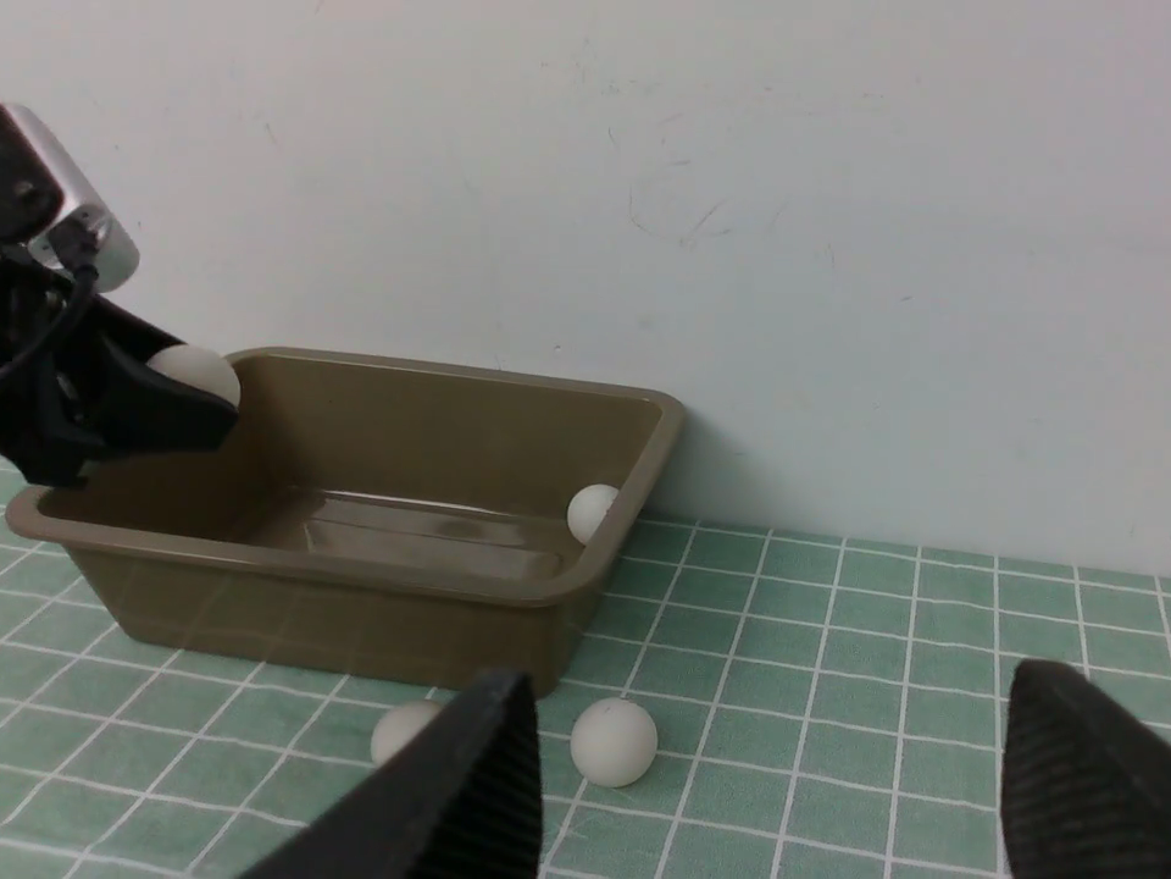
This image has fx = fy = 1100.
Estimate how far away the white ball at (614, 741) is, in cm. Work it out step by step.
Physical span ≈ 3.9 cm
Endpoints: (614, 698), (614, 786)
Span in pixels = 786 - 698 = 88 px
Distance from the camera = focal length * physical span / span in pixels = 1100 * 3.9 / 88 = 48.8 cm
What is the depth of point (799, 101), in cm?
58.0
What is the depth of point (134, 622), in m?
0.59
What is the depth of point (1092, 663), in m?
0.61
